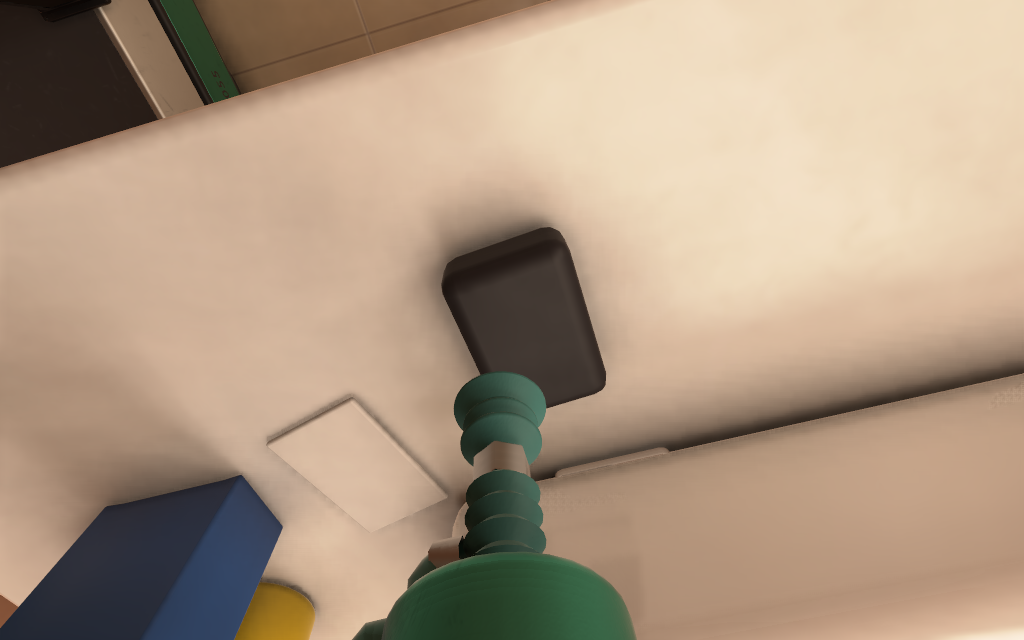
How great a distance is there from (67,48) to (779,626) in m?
1.042

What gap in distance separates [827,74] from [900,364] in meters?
0.165

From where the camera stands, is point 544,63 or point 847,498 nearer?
point 544,63

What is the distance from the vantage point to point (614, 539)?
217 millimetres

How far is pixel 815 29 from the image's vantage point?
6.59 inches

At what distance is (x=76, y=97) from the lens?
2.292 feet

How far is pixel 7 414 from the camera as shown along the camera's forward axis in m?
0.232

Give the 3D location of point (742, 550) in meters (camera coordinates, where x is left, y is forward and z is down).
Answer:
(-0.101, 0.198, 0.101)

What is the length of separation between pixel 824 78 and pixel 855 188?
0.051 metres

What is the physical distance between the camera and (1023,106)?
0.185 m

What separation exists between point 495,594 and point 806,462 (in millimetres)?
226

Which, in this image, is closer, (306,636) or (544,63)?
(544,63)

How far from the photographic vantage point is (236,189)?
18.4 centimetres

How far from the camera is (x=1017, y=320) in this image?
0.776ft

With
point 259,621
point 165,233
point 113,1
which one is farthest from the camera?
point 113,1

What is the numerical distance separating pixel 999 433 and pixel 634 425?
0.166 m

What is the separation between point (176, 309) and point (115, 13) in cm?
76.6

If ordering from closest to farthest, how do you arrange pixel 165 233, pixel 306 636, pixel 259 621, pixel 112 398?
pixel 165 233, pixel 112 398, pixel 259 621, pixel 306 636

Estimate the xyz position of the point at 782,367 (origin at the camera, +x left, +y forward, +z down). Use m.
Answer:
(-0.145, 0.243, 0.026)

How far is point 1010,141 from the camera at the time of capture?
191 millimetres

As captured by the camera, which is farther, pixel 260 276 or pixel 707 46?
pixel 260 276

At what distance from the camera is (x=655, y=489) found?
0.234 metres

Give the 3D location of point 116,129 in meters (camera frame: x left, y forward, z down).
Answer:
(0.631, 0.723, -0.304)
